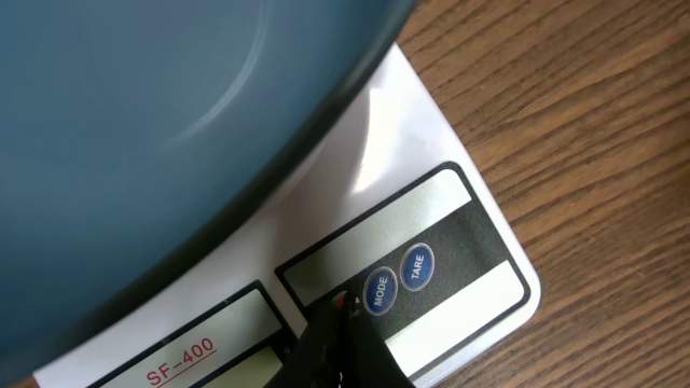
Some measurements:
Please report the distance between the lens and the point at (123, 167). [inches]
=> Somewhere near 4.3 in.
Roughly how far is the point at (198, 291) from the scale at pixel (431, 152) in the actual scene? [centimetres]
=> I get 8.6 cm.
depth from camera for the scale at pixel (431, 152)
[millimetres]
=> Around 114 mm.
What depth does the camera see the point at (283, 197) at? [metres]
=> 0.110 m, roughly.
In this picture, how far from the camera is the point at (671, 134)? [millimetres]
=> Estimated at 139 mm.
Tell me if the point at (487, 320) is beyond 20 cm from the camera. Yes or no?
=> No.
